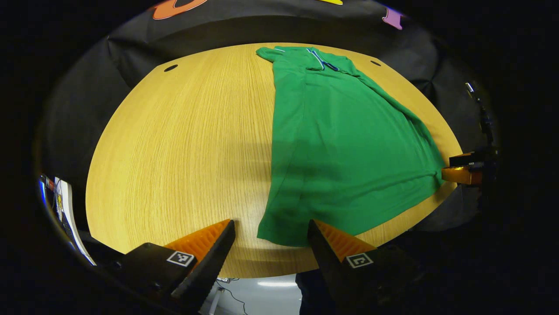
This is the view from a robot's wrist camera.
Judging by eye, pixel 228,230 is 0.107 meters from the camera.
The scene depth at pixel 228,222 is 0.117 meters.
Going straight from pixel 228,230 to pixel 228,222 covers 0.011 meters.
